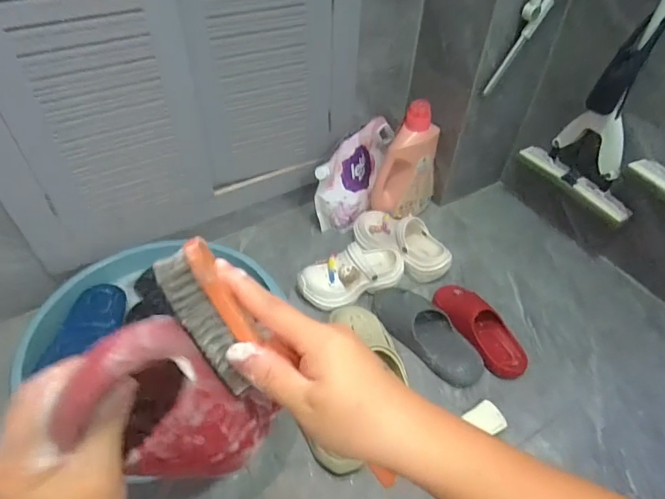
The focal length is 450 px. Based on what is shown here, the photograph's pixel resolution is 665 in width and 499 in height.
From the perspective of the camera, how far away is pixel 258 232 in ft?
3.950

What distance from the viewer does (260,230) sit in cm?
120.4

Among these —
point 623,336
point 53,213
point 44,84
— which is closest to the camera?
point 44,84

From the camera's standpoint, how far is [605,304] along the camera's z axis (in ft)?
3.661

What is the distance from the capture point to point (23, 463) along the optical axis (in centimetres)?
21.5

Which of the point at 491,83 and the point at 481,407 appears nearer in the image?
the point at 481,407

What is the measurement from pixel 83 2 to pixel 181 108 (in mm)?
229

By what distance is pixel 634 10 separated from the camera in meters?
0.911

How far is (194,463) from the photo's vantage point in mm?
264

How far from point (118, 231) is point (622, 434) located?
3.600 ft

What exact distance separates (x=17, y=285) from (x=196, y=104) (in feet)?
1.717

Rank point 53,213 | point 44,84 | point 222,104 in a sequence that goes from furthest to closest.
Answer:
point 222,104 → point 53,213 → point 44,84

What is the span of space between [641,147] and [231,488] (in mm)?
1101

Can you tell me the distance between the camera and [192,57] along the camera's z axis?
0.852m

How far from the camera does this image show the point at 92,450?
23.3 cm

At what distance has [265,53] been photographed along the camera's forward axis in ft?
3.122

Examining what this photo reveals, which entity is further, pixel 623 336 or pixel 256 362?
pixel 623 336

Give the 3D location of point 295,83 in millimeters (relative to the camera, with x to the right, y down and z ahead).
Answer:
(-84, -380, 1031)

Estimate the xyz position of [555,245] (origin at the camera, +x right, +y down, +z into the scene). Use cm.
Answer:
(61.1, -1.0, 122.7)

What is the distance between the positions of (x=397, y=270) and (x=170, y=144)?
1.892 ft

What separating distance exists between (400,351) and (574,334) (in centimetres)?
42.7

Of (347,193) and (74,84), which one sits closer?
(74,84)

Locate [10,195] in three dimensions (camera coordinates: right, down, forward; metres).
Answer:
(-0.576, -0.096, 0.801)
